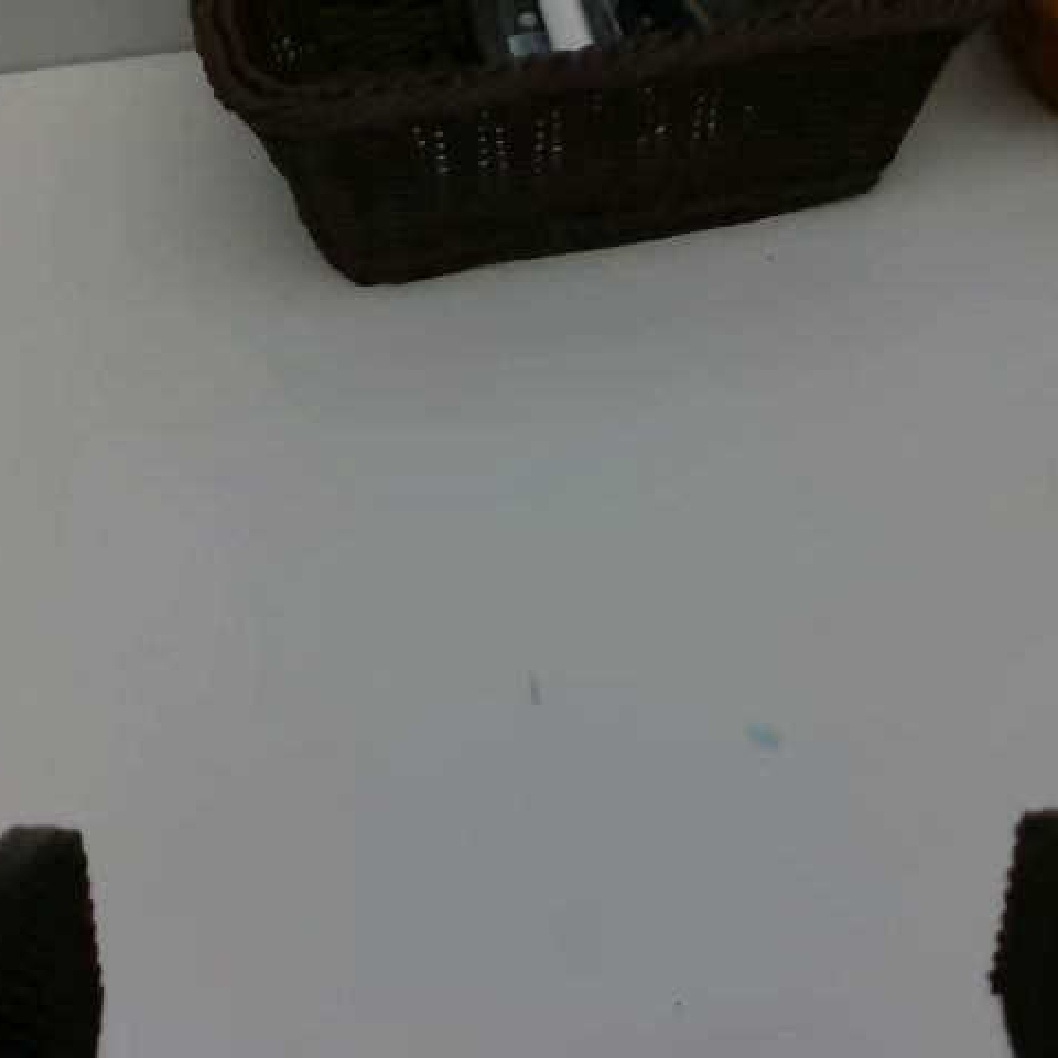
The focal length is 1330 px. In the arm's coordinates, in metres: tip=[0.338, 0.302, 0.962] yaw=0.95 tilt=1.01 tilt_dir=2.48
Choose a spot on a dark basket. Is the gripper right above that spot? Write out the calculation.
Dark basket: pixel (585, 133)
Spot straight below the gripper: below the image
Offset right in the image ≈ 0.040 m
Offset up in the image ≈ 0.353 m
Image right, in the arm's axes = (cos(yaw), sin(yaw)) = (cos(0.95), sin(0.95)) = (0.582, 0.813)
Image up, in the arm's axes = (-sin(yaw), cos(yaw)) = (-0.813, 0.582)
Move = offset right × image right + offset up × image up = 0.040 × (0.582, 0.813) + 0.353 × (-0.813, 0.582) = (-0.264, 0.238) m
New position = tip + move = (0.338, 0.302) + (-0.264, 0.238) = (0.074, 0.540) m
Length of the move = √((-0.264)² + 0.238²) = 0.355 m
Lined up (within 0.02 m)? 0.355 ≥ 0.02, so no
